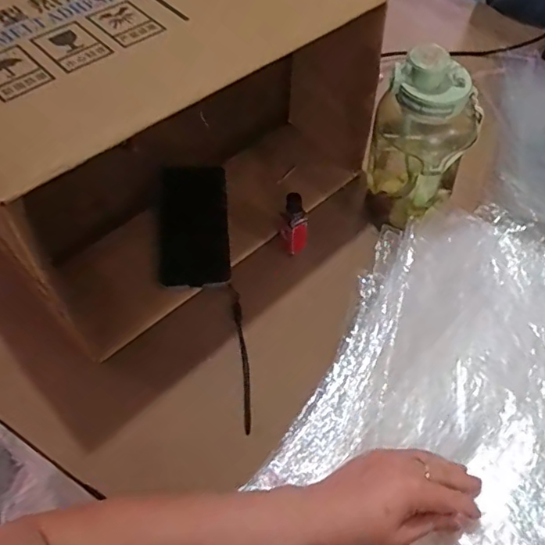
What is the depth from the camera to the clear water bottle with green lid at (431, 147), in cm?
59.1
